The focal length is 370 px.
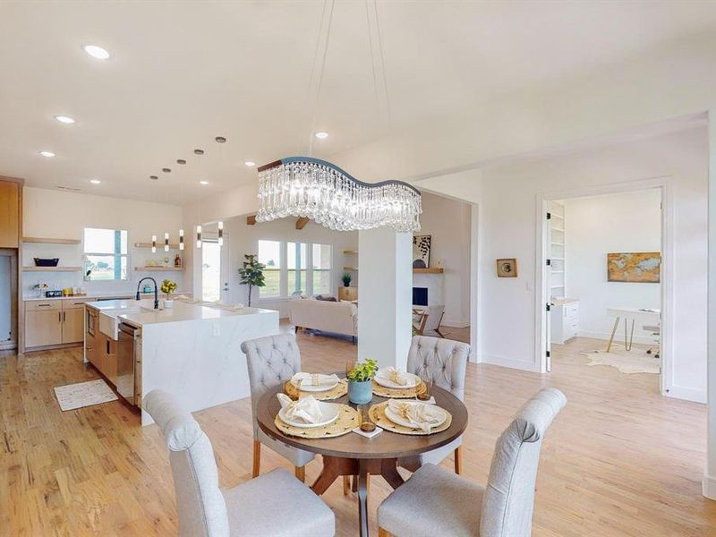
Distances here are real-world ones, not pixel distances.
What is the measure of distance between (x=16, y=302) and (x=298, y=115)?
5750 mm

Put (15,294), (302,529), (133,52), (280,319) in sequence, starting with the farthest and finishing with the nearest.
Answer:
(280,319) > (15,294) > (133,52) > (302,529)

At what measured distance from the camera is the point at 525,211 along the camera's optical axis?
5.17m

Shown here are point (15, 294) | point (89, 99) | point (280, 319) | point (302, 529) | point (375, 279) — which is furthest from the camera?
point (280, 319)

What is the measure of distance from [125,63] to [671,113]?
3.63 meters

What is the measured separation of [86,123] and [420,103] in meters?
3.19

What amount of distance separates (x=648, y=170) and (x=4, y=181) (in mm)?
8666

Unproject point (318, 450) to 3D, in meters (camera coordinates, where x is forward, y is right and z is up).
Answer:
(1.45, -0.16, -0.72)

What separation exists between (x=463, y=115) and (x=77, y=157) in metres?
4.68

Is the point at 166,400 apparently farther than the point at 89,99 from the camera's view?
No

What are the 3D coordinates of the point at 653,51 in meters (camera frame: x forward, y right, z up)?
(2.48, 1.92, 1.41)

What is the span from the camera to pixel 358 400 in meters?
1.92

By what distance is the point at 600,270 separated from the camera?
23.9 feet

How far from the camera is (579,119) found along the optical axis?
9.10ft

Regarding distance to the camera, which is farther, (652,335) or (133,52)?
(652,335)

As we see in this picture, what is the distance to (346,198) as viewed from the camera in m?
2.45

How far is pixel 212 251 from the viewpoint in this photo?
27.5 ft

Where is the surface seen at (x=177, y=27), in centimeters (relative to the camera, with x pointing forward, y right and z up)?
(215, -106, 141)

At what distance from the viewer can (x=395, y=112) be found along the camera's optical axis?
3.36 m

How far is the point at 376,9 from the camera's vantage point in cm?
204

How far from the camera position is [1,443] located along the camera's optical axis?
9.38 feet

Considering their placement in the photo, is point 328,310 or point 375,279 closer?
point 375,279

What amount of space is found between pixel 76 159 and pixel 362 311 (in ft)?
13.7
